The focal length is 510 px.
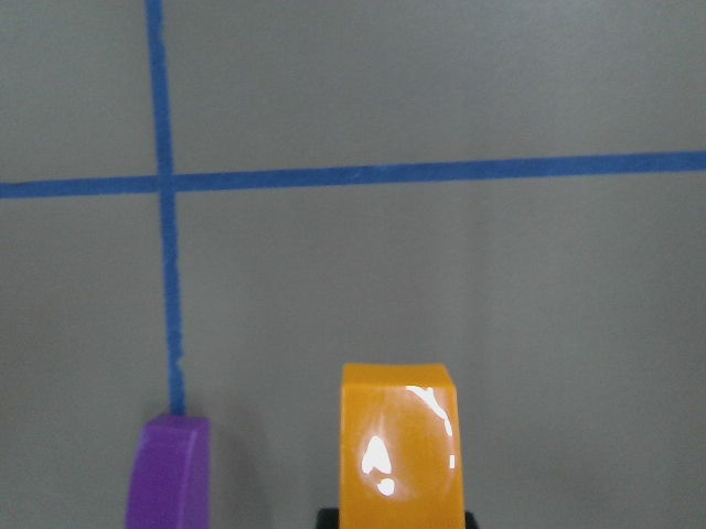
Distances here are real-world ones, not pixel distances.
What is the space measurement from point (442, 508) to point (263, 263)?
0.604 feet

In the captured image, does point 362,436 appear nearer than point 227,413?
Yes

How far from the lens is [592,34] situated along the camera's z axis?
0.257 meters

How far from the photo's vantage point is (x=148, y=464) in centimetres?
27.3

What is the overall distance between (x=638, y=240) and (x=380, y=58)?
6.44 inches

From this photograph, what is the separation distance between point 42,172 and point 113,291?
84 mm

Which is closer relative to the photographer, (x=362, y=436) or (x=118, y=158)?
(x=362, y=436)

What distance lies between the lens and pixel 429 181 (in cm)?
27.2

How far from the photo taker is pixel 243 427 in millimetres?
293

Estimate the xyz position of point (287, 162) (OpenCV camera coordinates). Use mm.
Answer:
(-37, -56, 283)

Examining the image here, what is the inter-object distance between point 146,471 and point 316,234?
15.6 cm

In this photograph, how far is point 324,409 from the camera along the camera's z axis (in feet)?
0.936

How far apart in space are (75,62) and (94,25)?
24mm

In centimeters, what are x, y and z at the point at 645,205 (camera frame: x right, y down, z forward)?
(14.7, -2.9, 25.7)

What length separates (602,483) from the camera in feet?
0.871

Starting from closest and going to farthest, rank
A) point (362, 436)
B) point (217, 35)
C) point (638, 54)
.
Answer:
1. point (362, 436)
2. point (638, 54)
3. point (217, 35)

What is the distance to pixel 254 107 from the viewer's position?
0.284m

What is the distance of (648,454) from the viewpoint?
26.2 cm

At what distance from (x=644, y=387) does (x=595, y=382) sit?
2.4 centimetres

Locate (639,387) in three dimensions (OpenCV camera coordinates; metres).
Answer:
(0.146, 0.064, 0.261)

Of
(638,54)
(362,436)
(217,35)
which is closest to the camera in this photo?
(362,436)

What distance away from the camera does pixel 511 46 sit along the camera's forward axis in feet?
0.863

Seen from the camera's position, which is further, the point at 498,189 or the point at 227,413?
the point at 227,413
